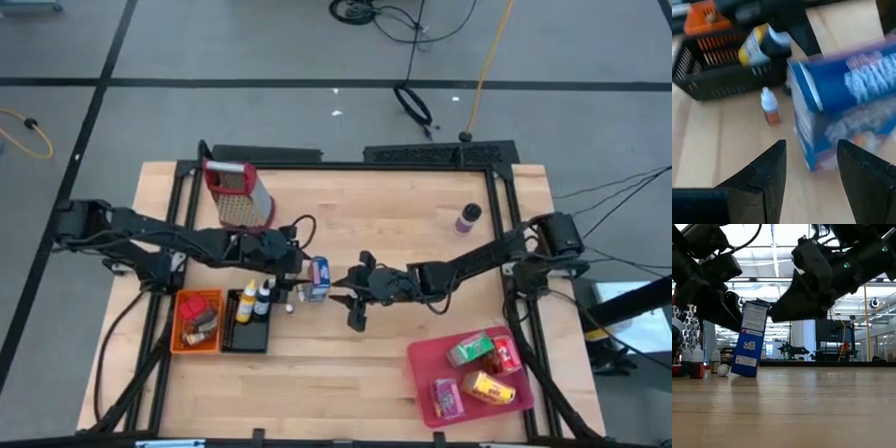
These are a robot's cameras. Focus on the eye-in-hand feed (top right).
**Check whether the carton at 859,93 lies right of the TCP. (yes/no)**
Yes.

